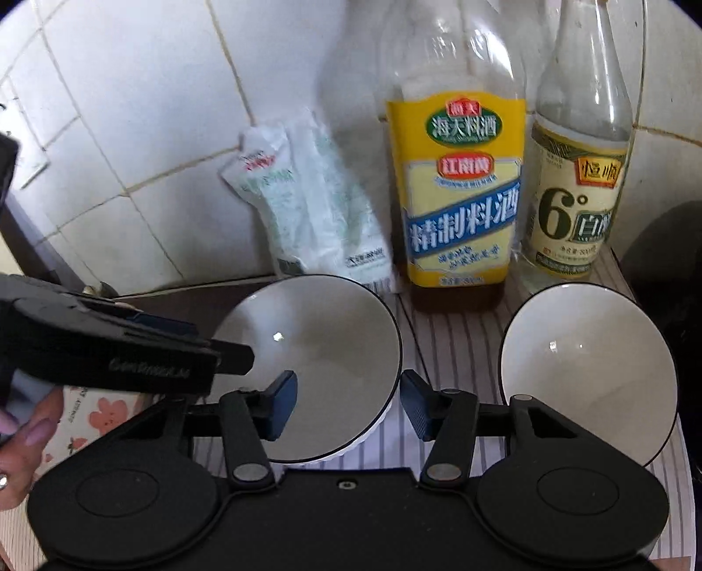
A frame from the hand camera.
Tell me whether the surface at (x=327, y=86) is closer to the camera than the surface at (x=470, y=366). yes
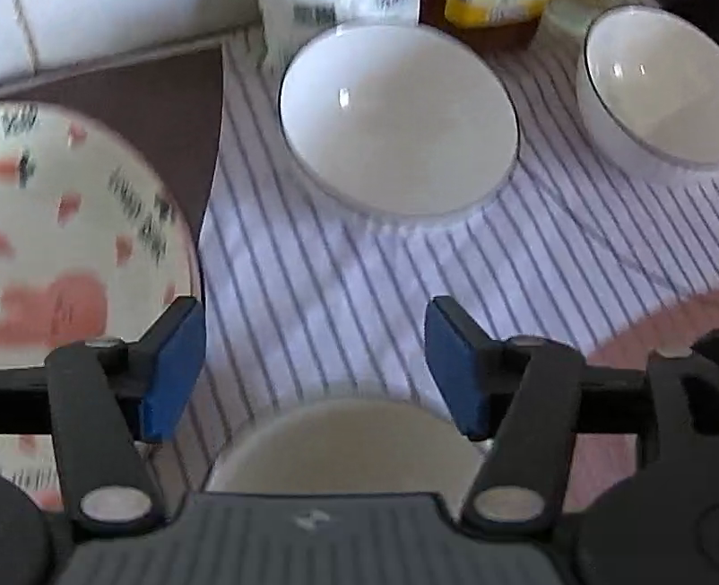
Tell me whether the surface at (x=16, y=181) is closer to the camera than the surface at (x=569, y=24). yes
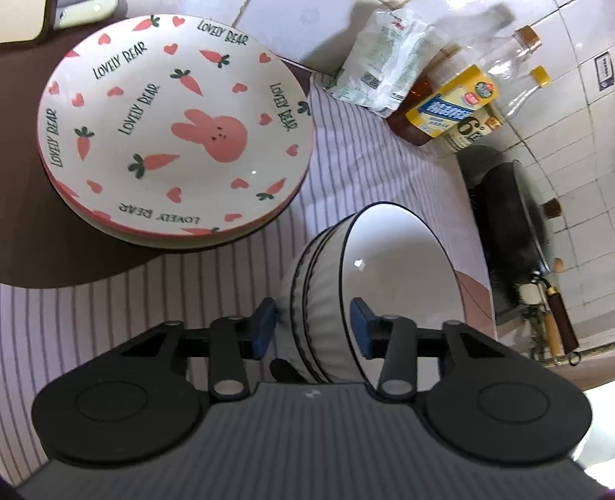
Tell me whether the surface at (x=263, y=378) is closer to the camera than the surface at (x=328, y=157). yes
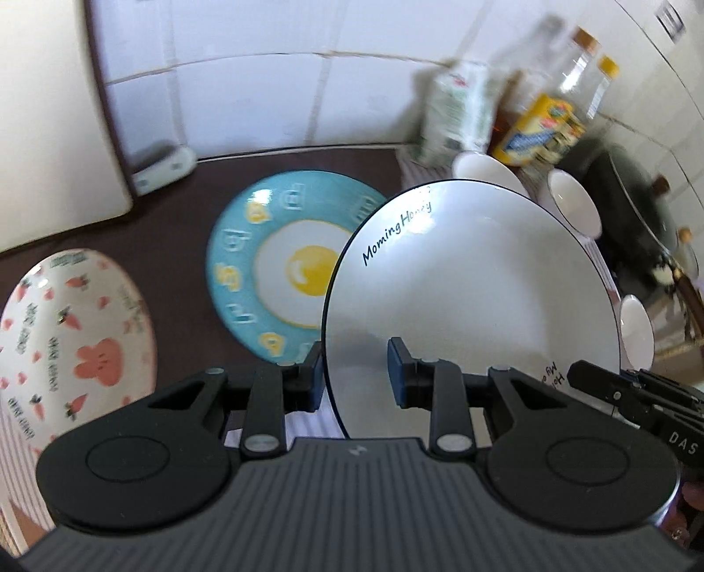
Tell me whether the surface at (x=142, y=237) is closer to the camera than the surface at (x=451, y=223). no
